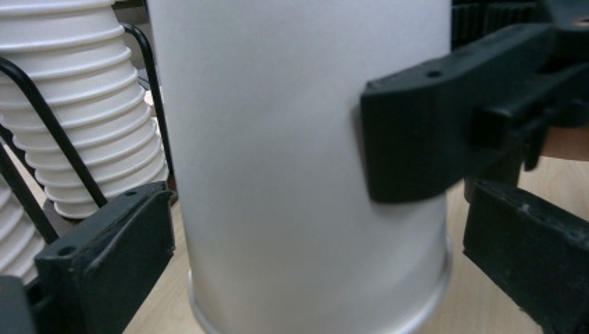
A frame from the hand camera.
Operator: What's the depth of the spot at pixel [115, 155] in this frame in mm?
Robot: roughly 200 mm
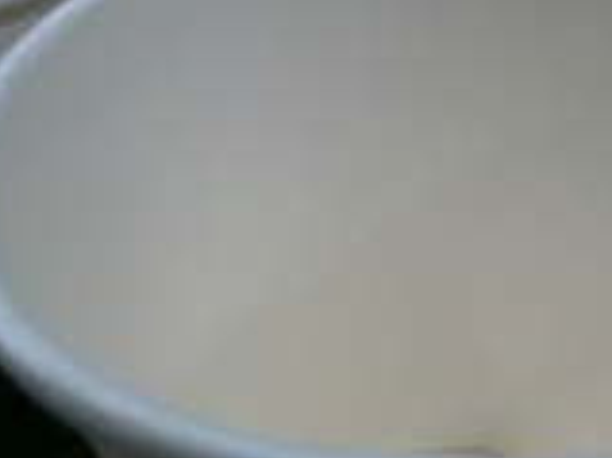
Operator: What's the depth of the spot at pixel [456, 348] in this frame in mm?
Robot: roughly 122 mm
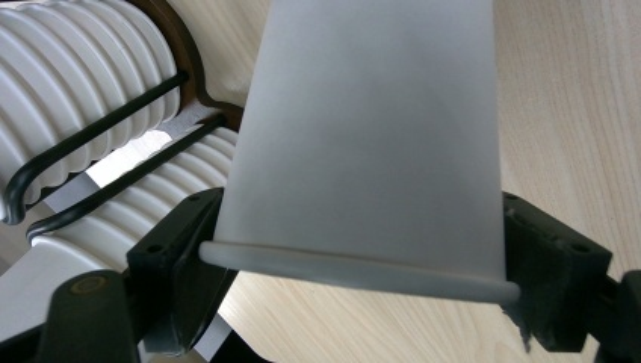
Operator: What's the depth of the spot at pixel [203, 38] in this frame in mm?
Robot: roughly 208 mm
